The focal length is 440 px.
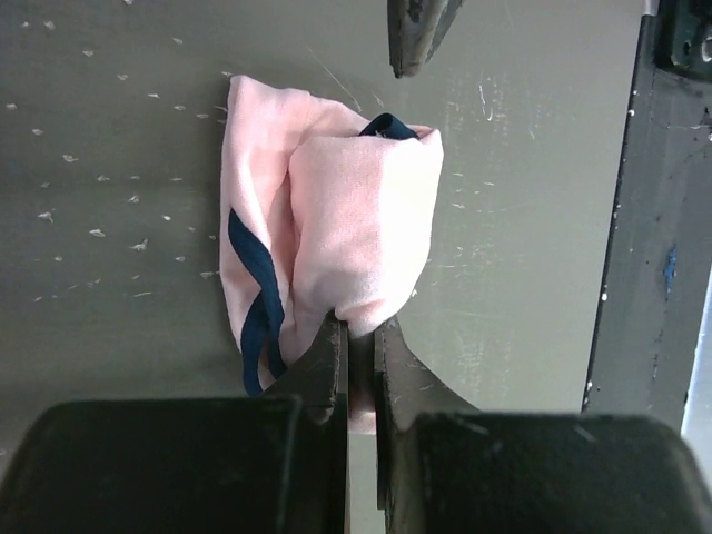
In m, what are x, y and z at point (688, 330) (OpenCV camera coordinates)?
(0.225, 0.044, 0.296)

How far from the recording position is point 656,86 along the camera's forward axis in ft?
0.783

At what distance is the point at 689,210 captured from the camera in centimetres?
27.3

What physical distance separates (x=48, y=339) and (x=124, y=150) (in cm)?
5.6

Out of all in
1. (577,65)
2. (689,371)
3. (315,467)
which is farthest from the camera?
(689,371)

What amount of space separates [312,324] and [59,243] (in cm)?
7.2

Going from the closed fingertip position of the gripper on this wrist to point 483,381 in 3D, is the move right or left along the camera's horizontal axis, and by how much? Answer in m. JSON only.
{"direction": "right", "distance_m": 0.058}

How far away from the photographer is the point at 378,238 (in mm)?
117

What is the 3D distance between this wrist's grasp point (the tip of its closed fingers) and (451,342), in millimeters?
61

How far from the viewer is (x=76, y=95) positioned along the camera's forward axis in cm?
11.1

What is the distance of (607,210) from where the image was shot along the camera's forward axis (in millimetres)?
238

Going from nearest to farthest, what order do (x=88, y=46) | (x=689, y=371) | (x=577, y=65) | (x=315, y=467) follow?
1. (x=315, y=467)
2. (x=88, y=46)
3. (x=577, y=65)
4. (x=689, y=371)

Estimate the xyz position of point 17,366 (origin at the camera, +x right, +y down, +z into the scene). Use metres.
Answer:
(-0.092, 0.026, 0.114)

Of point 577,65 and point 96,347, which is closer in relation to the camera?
point 96,347

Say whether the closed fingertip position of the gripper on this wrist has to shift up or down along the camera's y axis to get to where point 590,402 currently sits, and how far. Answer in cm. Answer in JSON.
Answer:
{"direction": "down", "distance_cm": 6.1}

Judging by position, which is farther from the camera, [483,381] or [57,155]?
[483,381]

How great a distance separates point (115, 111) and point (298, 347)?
85mm

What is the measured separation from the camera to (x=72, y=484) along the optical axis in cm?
3.0

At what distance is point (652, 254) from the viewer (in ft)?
0.862

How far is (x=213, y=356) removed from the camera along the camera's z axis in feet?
0.462

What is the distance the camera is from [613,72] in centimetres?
22.1

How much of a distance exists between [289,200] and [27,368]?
8.5cm

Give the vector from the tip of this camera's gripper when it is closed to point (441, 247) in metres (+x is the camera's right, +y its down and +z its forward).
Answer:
(0.032, -0.028, 0.032)

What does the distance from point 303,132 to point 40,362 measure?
0.317 ft

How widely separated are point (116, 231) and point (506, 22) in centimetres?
17.0

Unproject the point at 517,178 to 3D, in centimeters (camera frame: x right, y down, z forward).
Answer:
(7.1, -4.1, 19.8)
